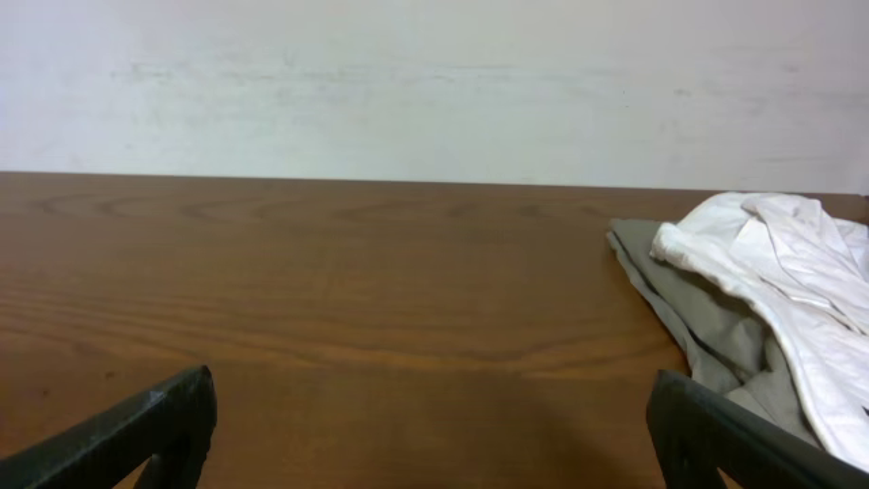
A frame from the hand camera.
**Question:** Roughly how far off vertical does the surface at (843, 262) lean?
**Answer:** 73 degrees

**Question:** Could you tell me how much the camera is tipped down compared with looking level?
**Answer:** 31 degrees

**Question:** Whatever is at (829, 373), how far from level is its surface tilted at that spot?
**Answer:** 43 degrees

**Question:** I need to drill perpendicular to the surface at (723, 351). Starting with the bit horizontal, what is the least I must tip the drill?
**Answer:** 13 degrees

